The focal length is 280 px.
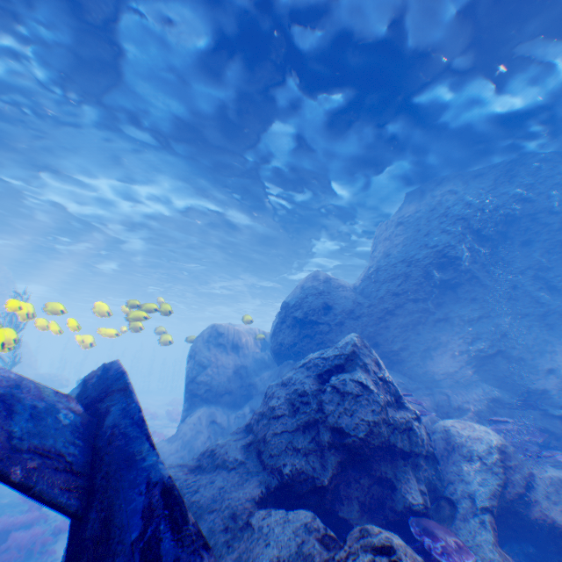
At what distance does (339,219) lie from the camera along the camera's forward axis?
16.0 meters

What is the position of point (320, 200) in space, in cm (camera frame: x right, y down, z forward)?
(205, -412, 1442)

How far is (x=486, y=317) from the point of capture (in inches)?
396

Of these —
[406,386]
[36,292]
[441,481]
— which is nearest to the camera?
[441,481]

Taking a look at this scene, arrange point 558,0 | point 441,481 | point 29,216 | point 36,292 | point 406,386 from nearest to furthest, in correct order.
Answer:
point 441,481 < point 558,0 < point 406,386 < point 29,216 < point 36,292

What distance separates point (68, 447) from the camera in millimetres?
3086

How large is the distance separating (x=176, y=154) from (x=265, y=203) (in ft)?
16.1

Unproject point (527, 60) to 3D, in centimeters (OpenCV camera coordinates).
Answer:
(675, -605, 770)

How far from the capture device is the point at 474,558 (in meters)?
4.03

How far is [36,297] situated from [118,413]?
163 ft

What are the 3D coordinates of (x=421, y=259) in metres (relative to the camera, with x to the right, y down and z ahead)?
(5.30, -0.81, 10.64)

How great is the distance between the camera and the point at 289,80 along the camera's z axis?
859cm

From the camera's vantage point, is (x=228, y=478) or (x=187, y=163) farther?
(x=187, y=163)

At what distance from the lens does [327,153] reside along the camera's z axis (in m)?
11.3

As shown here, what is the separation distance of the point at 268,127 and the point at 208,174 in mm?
3962

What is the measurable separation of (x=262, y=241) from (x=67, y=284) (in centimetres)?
2780

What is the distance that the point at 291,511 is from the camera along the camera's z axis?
387 centimetres

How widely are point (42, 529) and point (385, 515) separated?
12.4 metres

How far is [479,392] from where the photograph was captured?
8992 mm

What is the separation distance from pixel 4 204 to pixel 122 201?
7.48 m

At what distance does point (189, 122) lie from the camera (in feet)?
33.7

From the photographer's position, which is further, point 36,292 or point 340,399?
point 36,292

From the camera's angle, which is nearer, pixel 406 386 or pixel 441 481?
pixel 441 481
